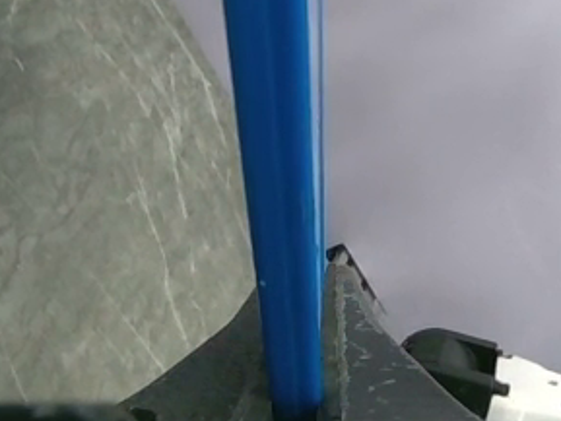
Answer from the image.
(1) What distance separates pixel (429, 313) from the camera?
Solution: 80.0 cm
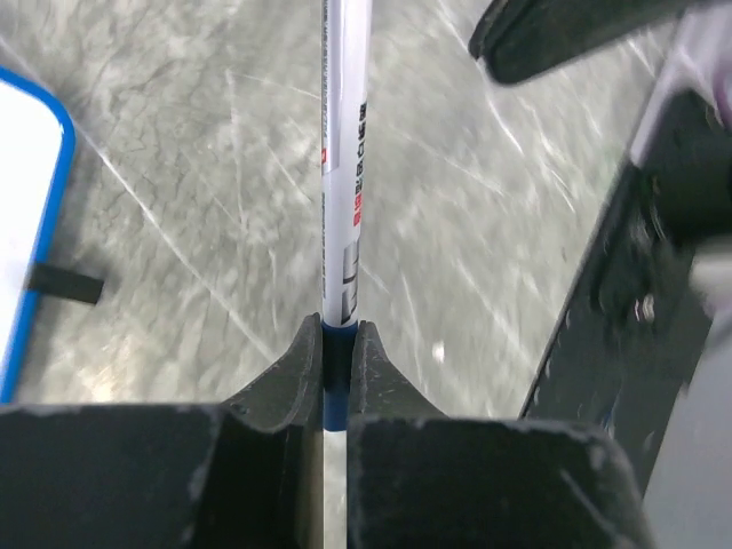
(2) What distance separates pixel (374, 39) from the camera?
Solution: 28.1 cm
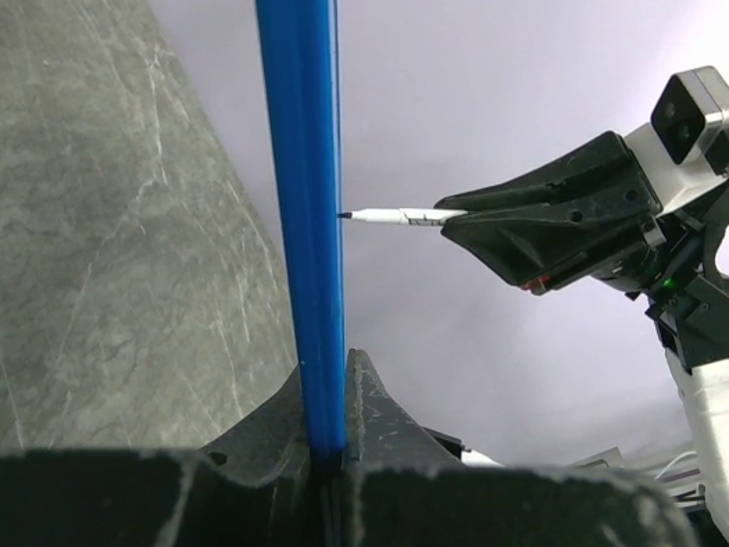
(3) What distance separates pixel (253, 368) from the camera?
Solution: 54.4 cm
